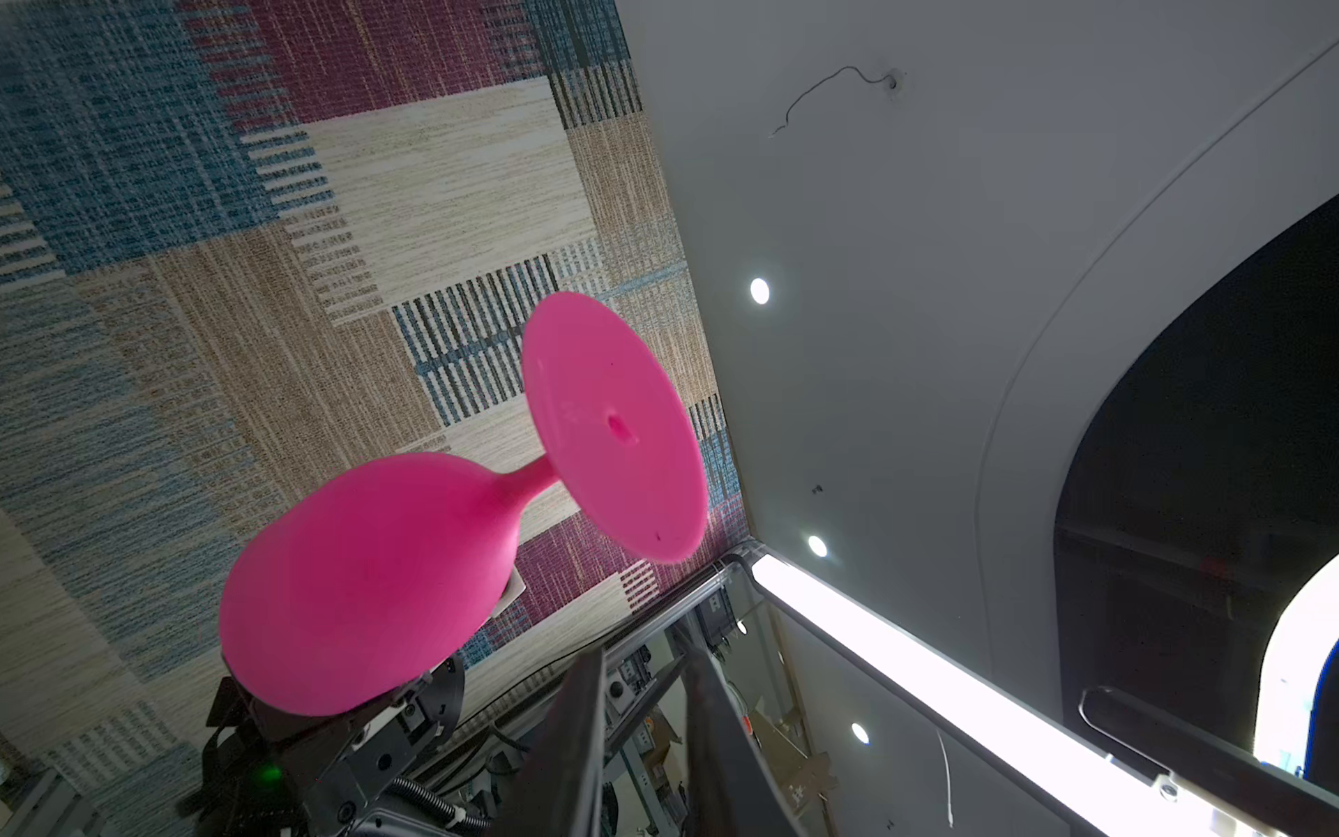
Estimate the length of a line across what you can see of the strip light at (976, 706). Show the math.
Actual size ≈ 6.1 cm
Edges: (961, 729), (991, 684)
Size in the image = √((991 - 961)² + (729 - 684)²) = 54 px
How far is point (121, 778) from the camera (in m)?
0.540
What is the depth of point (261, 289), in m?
0.532
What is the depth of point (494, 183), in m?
0.621
